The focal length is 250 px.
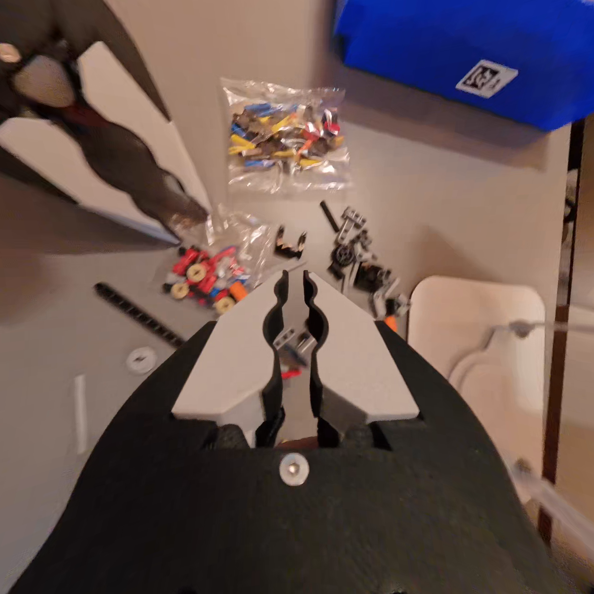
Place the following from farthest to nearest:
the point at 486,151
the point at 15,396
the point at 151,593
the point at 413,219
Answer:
the point at 486,151 > the point at 413,219 > the point at 15,396 > the point at 151,593

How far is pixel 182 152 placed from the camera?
0.534 ft

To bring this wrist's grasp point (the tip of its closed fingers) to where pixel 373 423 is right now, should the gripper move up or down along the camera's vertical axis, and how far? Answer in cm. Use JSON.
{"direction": "down", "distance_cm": 4.6}

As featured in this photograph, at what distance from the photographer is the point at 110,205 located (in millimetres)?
157

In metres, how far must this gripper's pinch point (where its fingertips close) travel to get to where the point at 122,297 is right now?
0.139

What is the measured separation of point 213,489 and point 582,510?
463mm

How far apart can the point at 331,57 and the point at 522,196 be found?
0.254m

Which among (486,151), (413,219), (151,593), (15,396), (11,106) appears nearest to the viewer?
(151,593)

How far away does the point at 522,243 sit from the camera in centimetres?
28.0

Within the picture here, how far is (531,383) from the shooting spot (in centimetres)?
26.8

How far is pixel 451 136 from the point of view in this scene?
0.870 ft

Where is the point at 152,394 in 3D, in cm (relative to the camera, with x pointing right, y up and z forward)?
(-3.9, -2.7, 6.8)

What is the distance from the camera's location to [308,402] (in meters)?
0.222

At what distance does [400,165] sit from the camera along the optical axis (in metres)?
0.251

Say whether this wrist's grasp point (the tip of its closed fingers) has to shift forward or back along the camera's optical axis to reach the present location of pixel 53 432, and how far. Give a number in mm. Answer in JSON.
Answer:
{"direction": "forward", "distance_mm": 29}

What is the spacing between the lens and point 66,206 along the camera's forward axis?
0.620 ft

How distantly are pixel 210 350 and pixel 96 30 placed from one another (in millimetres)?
163

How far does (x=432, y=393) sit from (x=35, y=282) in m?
0.258

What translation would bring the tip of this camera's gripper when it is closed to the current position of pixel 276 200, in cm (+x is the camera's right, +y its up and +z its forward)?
(-1.9, 7.2, 7.1)

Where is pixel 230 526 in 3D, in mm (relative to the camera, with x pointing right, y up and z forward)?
(-11, -39, 42)

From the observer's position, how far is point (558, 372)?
28.4 centimetres

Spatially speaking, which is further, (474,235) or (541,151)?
(541,151)

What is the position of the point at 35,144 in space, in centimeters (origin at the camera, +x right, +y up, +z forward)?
(-13.3, 7.8, 12.7)

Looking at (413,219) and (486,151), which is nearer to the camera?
(413,219)

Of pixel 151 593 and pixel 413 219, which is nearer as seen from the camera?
pixel 151 593

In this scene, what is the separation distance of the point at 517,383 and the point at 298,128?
33.7cm

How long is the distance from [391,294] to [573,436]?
0.278 meters
